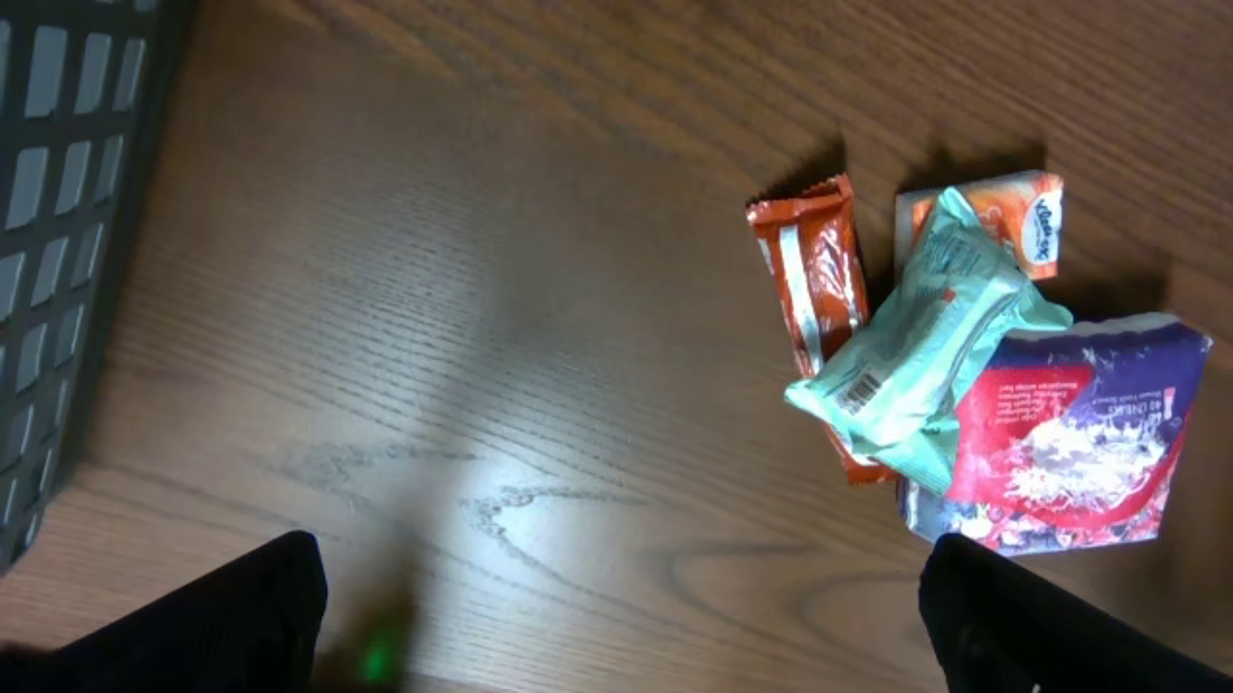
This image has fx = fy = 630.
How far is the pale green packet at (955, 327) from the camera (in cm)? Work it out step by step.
Actual span ≈ 11.2 cm
Edge pixels: (856, 453), (1011, 257)
Span in the image = √((1011 − 856)² + (453 − 257)²) = 250 px
Distance = focal length × actual span / span in the image = 630 × 11.2 / 250 = 28.2 cm
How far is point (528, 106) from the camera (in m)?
0.289
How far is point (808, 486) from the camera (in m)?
0.377
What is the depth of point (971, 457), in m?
0.318
